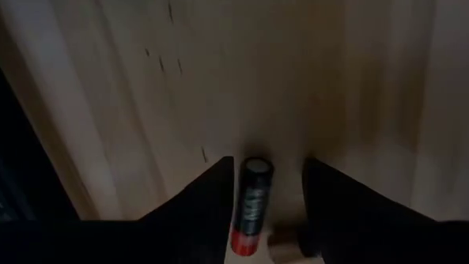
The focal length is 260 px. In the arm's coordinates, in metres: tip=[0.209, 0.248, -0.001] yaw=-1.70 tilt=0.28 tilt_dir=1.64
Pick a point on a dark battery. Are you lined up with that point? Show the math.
Dark battery: pixel (253, 204)
Where the gripper would land: (269, 168)
Error right in the image ≈ -0.003 m
Error up in the image ≈ -0.008 m
Image right, in the arm's axes = (cos(yaw), sin(yaw)) = (cos(-1.70), sin(-1.70)) = (-0.129, -0.992)
Image up, in the arm's axes = (-sin(yaw), cos(yaw)) = (0.992, -0.129)
Move = error right × image right + error up × image up = -0.003 × (-0.129, -0.992) + (-0.008) × (0.992, -0.129) = (-0.008, 0.004) m
Goal = tip + move = (0.209, 0.248) + (-0.008, 0.004) = (0.201, 0.252) m
Distance to move = √((-0.008)² + 0.004²) = 0.009 m
Lined up (within 0.02 m)? 0.009 < 0.02, so yes
